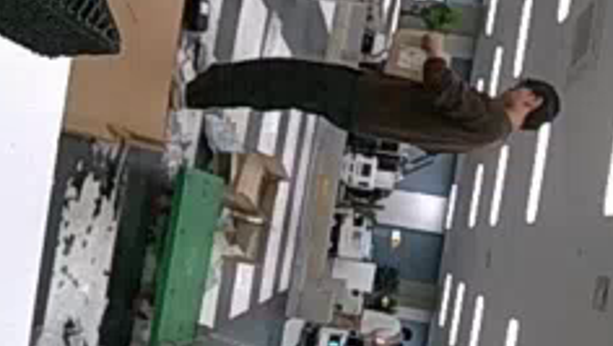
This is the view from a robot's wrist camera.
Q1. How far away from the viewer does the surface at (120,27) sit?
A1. The distance between the camera and the surface at (120,27) comes out to 2.08 m.

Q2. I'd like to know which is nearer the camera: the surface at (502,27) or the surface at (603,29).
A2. Of the surface at (502,27) and the surface at (603,29), the lower depth value goes to the surface at (603,29).

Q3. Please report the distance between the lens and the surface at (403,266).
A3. Measured from the camera, the surface at (403,266) is 9.87 m away.

